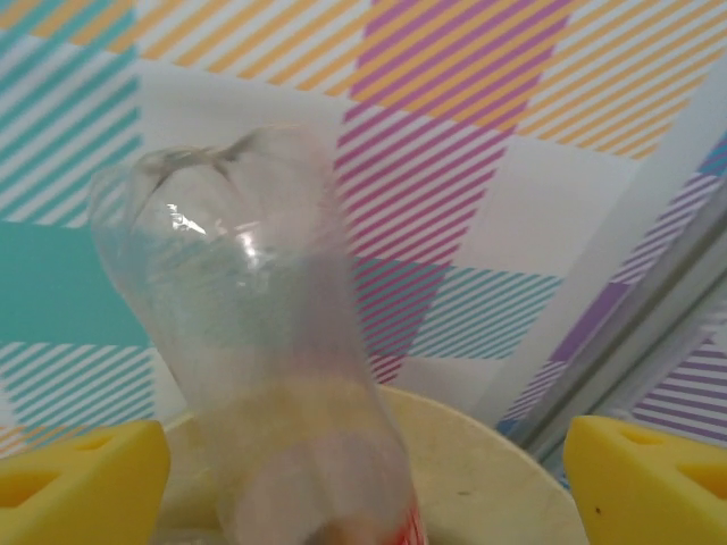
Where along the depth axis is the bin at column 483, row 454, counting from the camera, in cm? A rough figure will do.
The depth is 25 cm.
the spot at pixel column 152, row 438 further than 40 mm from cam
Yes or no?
Yes
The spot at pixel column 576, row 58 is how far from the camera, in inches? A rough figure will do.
It's 8 in away.
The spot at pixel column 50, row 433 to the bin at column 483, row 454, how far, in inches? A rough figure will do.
About 12 in apart.
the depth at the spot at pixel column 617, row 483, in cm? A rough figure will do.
Maybe 8 cm.
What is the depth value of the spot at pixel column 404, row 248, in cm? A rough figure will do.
I'd say 26 cm.
